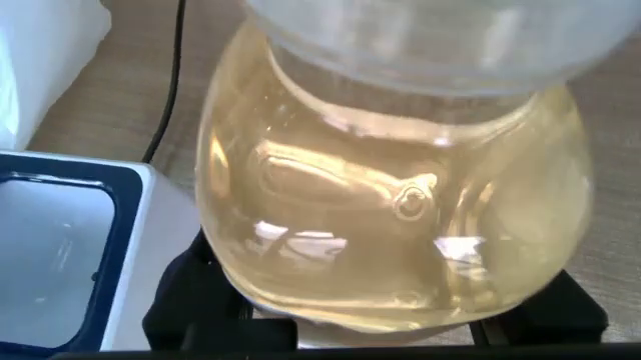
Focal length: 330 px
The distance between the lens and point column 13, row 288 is 13.4 centimetres.
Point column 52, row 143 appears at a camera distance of 23.3 centimetres.
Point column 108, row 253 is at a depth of 13.4 centimetres.
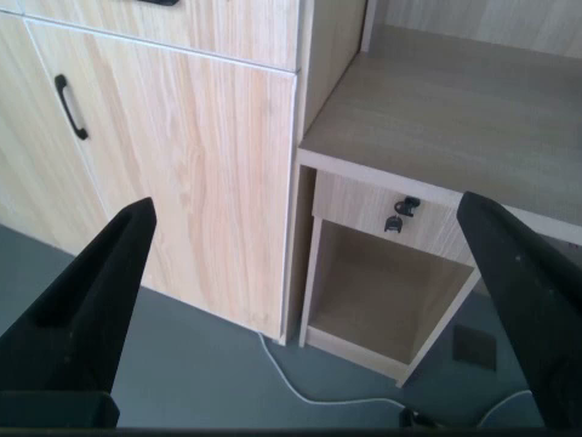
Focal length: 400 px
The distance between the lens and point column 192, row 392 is 101.1 centimetres.
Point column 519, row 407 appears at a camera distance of 101.8 centimetres.
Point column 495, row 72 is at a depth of 73.1 centimetres.
